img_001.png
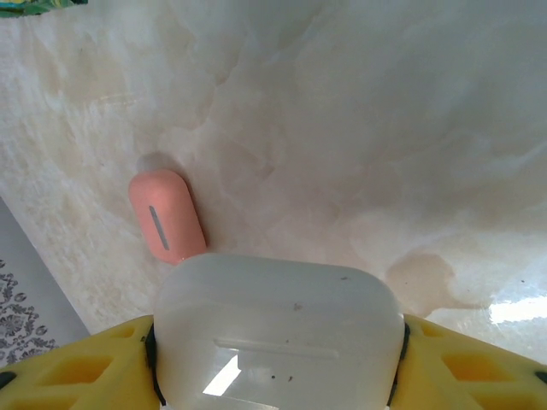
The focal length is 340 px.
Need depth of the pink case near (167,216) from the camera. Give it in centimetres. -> Around 18.1 cm.
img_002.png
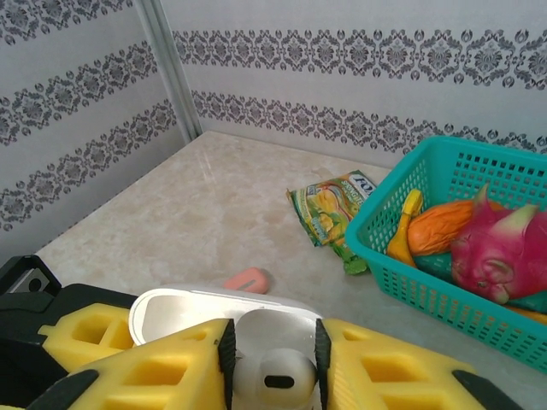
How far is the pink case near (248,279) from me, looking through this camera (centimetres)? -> Around 45.6 cm.
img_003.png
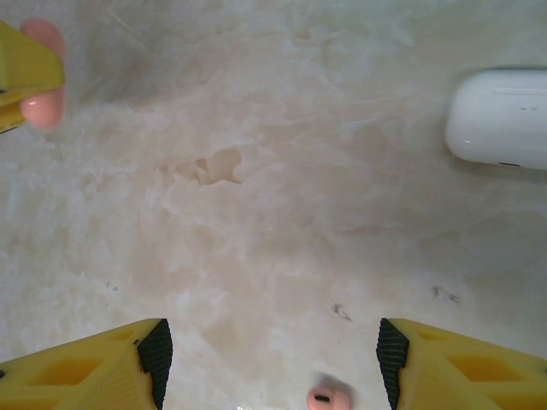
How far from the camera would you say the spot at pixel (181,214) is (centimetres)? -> About 24.9 cm.
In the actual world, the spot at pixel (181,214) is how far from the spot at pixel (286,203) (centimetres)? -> Roughly 8.5 cm.
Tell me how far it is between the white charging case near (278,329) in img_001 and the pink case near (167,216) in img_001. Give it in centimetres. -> 12.6 cm or so.
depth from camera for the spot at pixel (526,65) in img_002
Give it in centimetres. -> 41.8 cm from the camera.
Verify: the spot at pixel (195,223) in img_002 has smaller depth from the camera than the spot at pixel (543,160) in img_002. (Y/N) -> N
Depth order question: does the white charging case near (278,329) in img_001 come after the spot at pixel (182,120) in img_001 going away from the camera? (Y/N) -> N
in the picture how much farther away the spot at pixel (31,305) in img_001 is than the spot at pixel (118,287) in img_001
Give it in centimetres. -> Around 17.5 cm deeper.
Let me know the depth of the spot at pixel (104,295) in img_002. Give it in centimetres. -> I'd say 12.3 cm.
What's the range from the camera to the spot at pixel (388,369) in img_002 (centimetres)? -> I'd say 7.1 cm.
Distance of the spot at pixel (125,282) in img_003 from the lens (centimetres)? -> 26.0 cm, roughly.
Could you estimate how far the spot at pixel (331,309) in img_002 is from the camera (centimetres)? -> It's 42.5 cm away.
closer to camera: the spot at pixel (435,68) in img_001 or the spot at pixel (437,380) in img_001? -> The spot at pixel (437,380) in img_001, it seems.
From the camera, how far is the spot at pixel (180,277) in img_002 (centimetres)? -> I'd say 50.7 cm.
